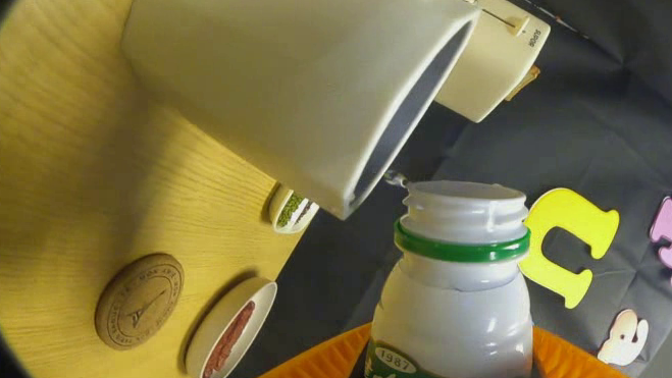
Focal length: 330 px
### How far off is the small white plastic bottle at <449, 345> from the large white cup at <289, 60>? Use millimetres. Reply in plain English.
As the crow flies, the large white cup at <289, 60> to the small white plastic bottle at <449, 345> is 94 mm.

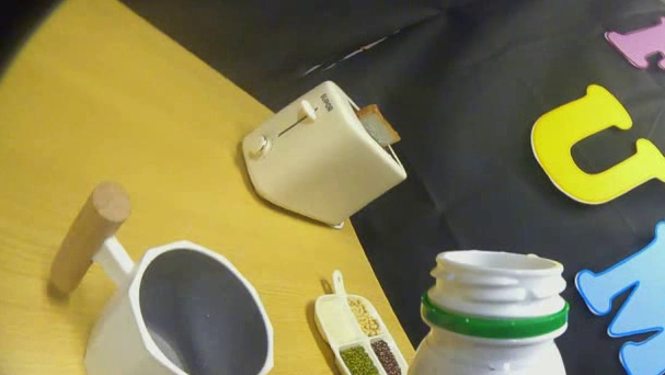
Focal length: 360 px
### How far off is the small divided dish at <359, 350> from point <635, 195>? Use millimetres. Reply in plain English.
As the crow flies, point <635, 195> to the small divided dish at <359, 350> is 689 mm.

